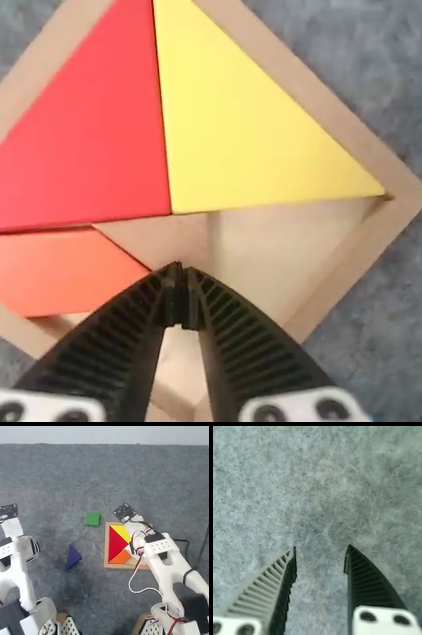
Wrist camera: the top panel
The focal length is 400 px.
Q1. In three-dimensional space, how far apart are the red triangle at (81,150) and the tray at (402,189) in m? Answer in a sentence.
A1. The red triangle at (81,150) and the tray at (402,189) are 0.099 metres apart.

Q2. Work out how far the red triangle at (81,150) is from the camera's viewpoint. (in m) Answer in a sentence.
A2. The camera's distance to the red triangle at (81,150) comes out to 0.113 metres.

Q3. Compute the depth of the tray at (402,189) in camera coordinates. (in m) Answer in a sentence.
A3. The camera sees the tray at (402,189) at a depth of 0.127 metres.

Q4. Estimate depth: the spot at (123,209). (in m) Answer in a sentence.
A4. In this image, the depth of the spot at (123,209) is roughly 0.117 metres.

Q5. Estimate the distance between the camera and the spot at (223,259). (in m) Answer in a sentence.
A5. The estimated depth of the spot at (223,259) from the camera is 0.130 metres.

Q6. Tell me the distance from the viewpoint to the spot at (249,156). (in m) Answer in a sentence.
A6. In camera coordinates, the spot at (249,156) has a depth of 0.118 metres.

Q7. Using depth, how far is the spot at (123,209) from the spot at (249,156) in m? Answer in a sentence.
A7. The direct distance between the spot at (123,209) and the spot at (249,156) works out to 0.041 metres.

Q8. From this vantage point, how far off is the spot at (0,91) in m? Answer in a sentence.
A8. The spot at (0,91) lies at roughly 0.109 metres from the camera.

